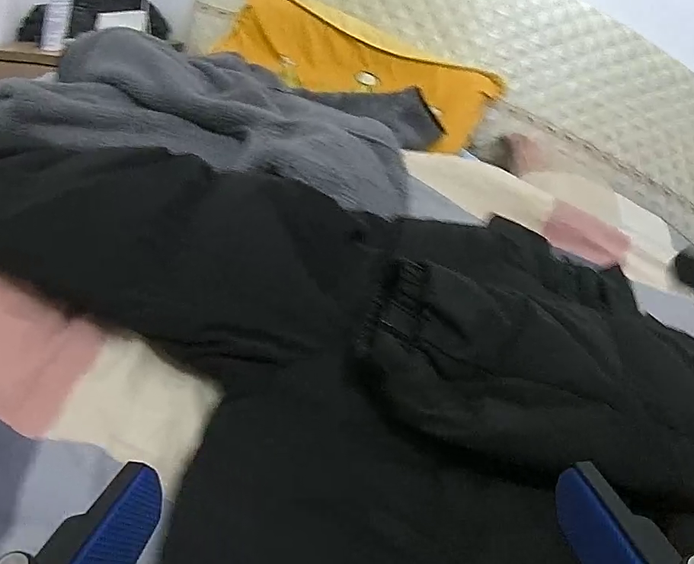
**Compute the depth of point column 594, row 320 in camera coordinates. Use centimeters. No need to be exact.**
About 34 cm.

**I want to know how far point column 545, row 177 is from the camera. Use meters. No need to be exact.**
Depth: 0.92 m.

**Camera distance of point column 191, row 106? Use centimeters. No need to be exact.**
About 53 cm.

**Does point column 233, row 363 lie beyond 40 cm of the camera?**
no

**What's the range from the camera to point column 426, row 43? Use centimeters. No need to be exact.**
Approximately 102 cm.

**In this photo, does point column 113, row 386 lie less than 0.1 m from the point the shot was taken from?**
no

